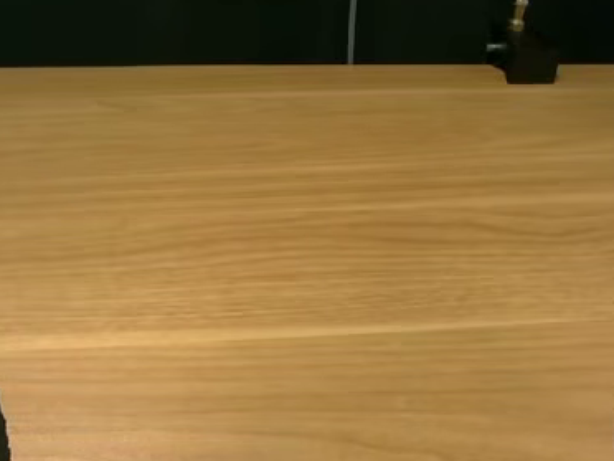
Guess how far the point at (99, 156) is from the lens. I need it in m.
Close to 0.449 m.

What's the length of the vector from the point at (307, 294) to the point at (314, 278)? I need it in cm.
Around 1.3 cm, point to point.

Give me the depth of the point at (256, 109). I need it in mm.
That's 517 mm.

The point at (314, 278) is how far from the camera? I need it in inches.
Approximately 13.8 in.

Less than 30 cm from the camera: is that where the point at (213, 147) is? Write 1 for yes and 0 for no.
0

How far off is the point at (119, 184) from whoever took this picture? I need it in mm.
Around 419 mm.

